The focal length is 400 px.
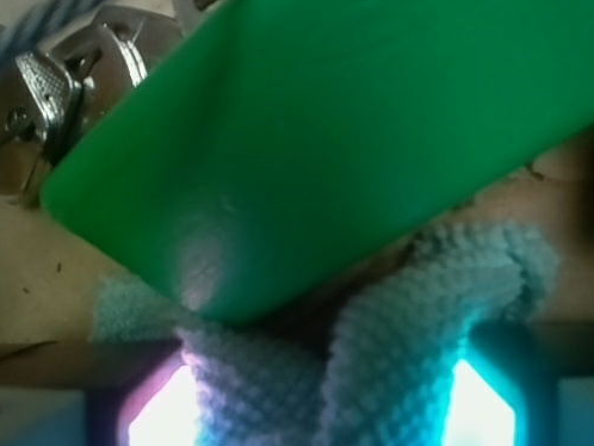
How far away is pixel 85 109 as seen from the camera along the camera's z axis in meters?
0.059

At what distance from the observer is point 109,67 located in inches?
2.30

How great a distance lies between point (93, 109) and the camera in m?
0.059

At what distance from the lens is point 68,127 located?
5.9 cm

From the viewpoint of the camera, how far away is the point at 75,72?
59 mm

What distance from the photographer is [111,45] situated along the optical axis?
2.28 inches

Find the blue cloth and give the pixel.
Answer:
(382,365)

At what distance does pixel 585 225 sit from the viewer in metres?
0.065
